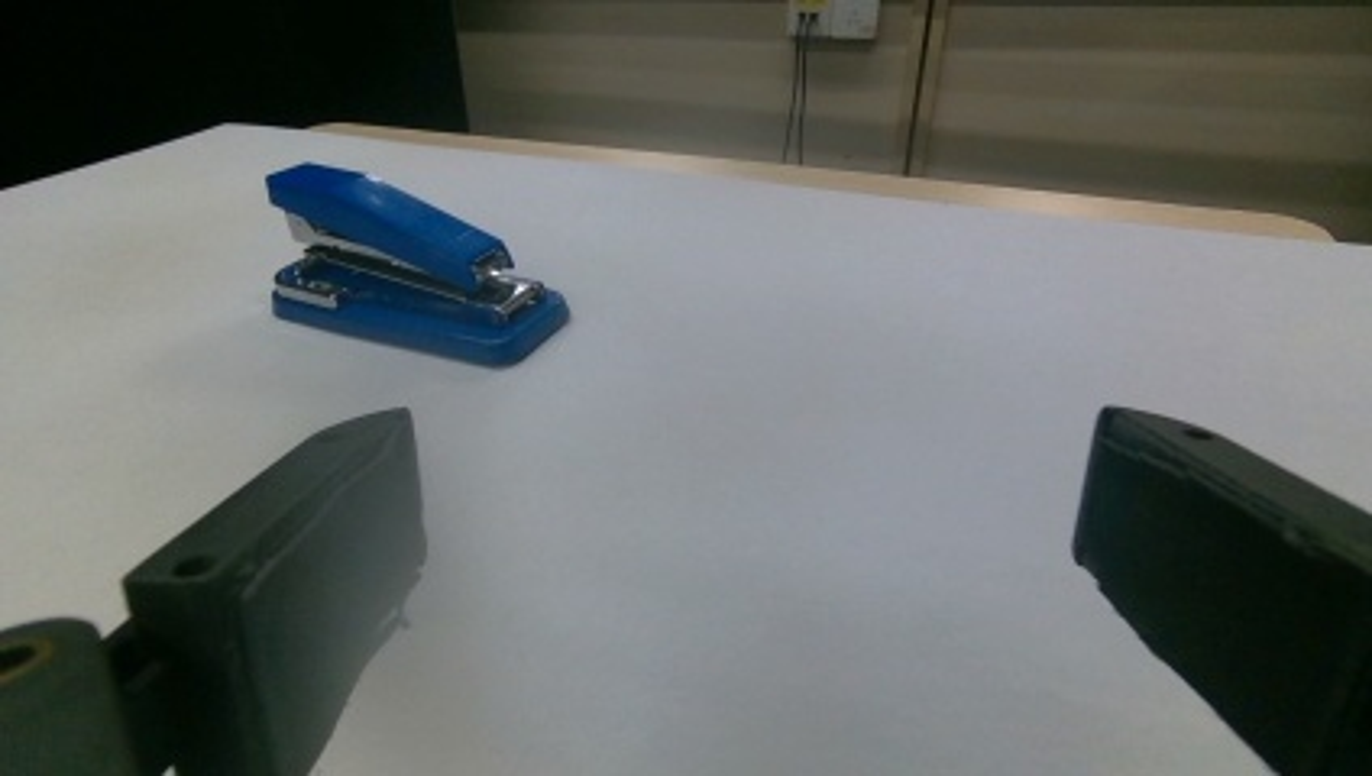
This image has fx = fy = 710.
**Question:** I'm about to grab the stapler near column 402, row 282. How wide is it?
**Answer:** 5.7 cm

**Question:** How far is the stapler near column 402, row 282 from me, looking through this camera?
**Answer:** 28.5 cm

